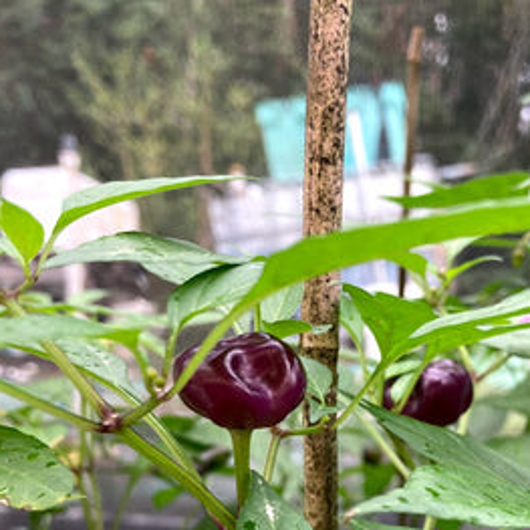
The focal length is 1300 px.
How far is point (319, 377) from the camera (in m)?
0.471
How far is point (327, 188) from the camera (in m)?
0.458
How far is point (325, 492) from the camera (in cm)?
49.7
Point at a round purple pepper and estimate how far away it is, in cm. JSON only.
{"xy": [244, 381], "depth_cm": 41.4}
